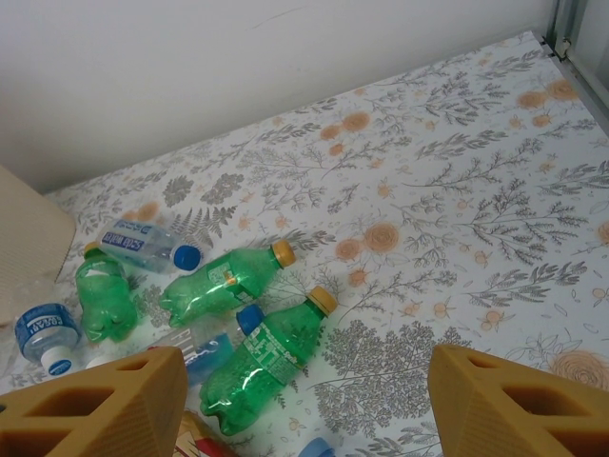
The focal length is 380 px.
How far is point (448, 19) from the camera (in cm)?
55.9
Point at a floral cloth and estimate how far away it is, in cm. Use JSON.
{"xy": [436, 192], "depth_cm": 43.8}
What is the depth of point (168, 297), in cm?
42.6
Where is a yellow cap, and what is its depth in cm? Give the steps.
Pixel: (318, 295)
Endpoints: (312, 289), (334, 310)
Size in the image = sqrt((334 - 312)**2 + (310 - 289)**2) = 30 px
Real size ~ 2.9 cm
Depth = focal length * real size / size in the image = 380 * 2.9 / 30 = 36.7 cm
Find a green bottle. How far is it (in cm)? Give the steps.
Pixel: (267, 361)
Endpoints: (217, 415), (329, 294)
Size in the image = sqrt((329 - 217)**2 + (415 - 294)**2) = 165 px
Real size ~ 15.3 cm
Depth = focal length * real size / size in the image = 380 * 15.3 / 165 = 35.2 cm
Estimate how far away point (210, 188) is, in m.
0.583
